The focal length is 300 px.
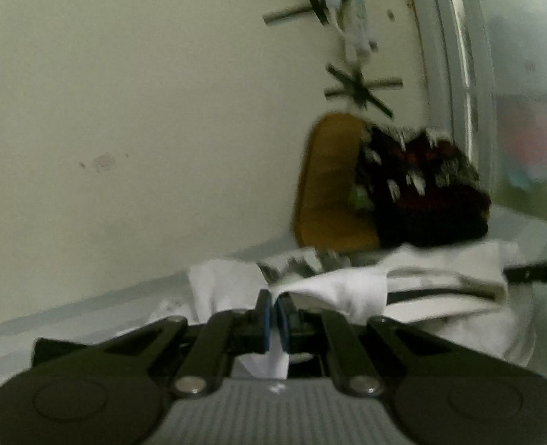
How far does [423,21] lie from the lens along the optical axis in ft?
1.691

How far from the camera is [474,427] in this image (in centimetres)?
3.5

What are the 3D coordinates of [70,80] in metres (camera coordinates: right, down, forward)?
(-0.297, -0.207, 0.310)

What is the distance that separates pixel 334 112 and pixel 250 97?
15.9cm

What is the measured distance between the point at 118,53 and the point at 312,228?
1.390 ft

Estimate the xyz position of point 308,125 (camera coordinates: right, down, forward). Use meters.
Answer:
(0.061, -0.172, 0.496)

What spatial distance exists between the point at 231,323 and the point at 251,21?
0.472m

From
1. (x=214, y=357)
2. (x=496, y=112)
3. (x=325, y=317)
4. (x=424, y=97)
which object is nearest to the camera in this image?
(x=214, y=357)

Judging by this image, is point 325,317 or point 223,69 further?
point 223,69

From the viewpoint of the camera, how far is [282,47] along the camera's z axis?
0.432 m

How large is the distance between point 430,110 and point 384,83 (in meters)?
0.174

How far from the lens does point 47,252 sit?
0.370 meters

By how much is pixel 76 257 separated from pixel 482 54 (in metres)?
0.903

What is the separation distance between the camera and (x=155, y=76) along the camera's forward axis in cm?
36.7

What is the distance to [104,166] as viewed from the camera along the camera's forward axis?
0.377 meters

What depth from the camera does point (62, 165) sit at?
34.6cm

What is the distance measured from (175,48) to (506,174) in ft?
2.331

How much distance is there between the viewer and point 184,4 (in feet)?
1.117

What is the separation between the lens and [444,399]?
0.045 m

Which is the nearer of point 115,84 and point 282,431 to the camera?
point 282,431

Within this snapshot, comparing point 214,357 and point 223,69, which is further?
point 223,69

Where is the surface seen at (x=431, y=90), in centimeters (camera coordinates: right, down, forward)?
(38.3, -32.6, 58.5)

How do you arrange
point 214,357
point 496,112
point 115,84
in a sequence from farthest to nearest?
point 496,112 > point 115,84 > point 214,357
